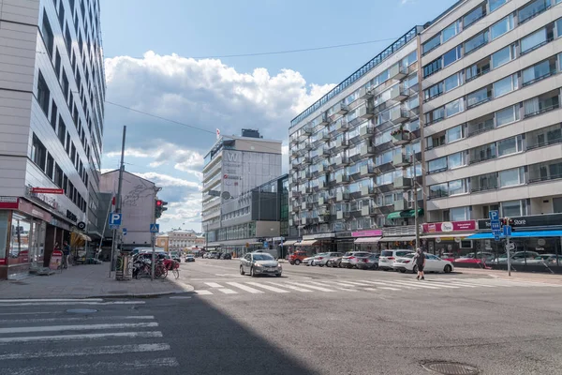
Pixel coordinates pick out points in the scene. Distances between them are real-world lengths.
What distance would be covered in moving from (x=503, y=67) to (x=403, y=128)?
13809 mm

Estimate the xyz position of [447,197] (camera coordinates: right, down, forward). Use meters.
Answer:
(16.48, 0.97, 42.44)

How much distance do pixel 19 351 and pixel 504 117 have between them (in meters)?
39.1

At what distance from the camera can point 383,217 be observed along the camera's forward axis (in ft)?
173

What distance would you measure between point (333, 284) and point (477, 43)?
31.7m

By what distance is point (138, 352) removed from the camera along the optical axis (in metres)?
6.54

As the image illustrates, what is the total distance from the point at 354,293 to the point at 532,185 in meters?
25.3

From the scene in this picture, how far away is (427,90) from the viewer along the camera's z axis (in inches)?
1831

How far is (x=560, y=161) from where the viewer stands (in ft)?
104

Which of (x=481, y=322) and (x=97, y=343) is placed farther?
(x=481, y=322)

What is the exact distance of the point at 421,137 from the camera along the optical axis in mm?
46594

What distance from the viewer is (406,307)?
11680 mm

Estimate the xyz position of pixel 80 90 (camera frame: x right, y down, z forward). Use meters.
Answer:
(-17.58, -8.49, 37.47)

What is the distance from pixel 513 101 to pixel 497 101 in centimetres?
168

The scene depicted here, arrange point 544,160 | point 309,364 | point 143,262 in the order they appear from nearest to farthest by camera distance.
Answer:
point 309,364
point 143,262
point 544,160

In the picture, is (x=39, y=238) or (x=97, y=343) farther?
(x=39, y=238)

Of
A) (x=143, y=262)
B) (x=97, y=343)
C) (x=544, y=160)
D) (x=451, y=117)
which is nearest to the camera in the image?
(x=97, y=343)

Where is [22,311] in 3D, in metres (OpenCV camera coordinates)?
(-6.36, 3.05, 10.51)

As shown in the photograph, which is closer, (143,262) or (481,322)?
(481,322)

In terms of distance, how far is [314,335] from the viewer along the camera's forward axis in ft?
26.0

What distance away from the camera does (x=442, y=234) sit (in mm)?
41344

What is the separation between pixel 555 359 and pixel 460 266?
34322mm

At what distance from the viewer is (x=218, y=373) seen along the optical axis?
18.0 feet
